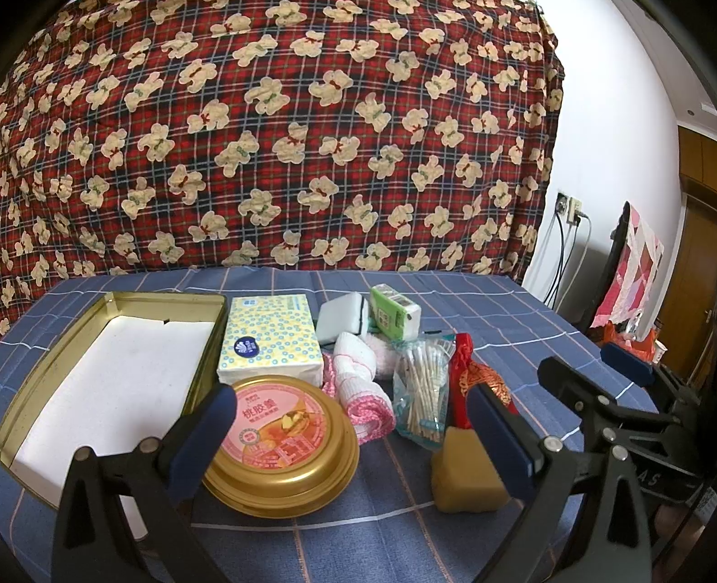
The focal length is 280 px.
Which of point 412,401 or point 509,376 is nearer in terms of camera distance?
point 412,401

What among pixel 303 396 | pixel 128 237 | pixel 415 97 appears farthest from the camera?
pixel 415 97

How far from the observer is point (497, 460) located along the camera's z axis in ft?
0.237

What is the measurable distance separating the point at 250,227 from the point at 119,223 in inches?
10.80

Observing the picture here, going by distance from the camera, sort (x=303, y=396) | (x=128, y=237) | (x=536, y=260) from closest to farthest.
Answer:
(x=303, y=396) → (x=128, y=237) → (x=536, y=260)

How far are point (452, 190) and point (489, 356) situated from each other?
1.266ft

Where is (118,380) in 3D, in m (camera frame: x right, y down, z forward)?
(-0.249, 0.088, 0.197)

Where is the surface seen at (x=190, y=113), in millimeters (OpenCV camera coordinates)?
(-280, -308, 335)

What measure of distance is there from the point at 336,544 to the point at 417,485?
80 mm

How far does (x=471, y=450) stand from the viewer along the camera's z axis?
0.170 meters

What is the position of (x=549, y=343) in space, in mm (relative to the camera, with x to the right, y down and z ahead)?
(350, 89, 413)

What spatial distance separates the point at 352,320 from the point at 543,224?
29.79 inches

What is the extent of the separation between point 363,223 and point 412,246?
130 millimetres

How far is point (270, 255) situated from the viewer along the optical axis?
523 millimetres

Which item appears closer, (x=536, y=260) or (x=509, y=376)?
(x=509, y=376)

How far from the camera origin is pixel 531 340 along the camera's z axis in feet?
1.357

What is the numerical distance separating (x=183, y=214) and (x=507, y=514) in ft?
1.984

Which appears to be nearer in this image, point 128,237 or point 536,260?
point 128,237

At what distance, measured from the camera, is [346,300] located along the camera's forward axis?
319 millimetres

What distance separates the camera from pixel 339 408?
0.189 metres

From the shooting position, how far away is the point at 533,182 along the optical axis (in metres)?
0.585

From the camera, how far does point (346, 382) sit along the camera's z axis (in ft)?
0.710

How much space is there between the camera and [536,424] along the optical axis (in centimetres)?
23.9
